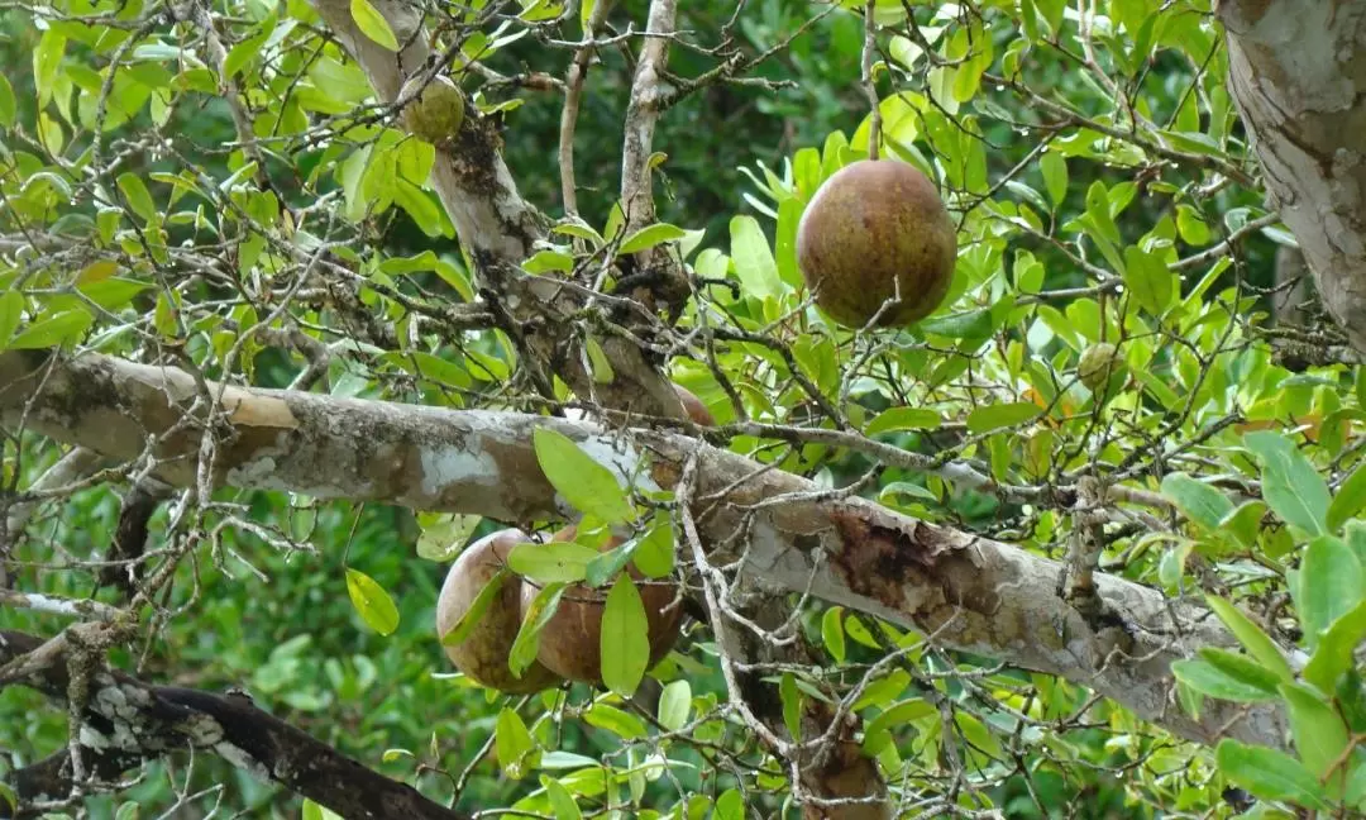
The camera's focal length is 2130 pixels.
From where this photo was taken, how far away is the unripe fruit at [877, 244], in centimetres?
About 157.4 centimetres.
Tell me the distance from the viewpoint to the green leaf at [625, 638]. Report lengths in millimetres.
About 1418 millimetres.
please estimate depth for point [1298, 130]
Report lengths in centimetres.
About 135.3 centimetres.
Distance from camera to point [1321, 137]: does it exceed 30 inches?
Yes.
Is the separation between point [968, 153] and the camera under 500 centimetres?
Yes.
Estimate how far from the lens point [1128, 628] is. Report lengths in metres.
About 1.546 metres.
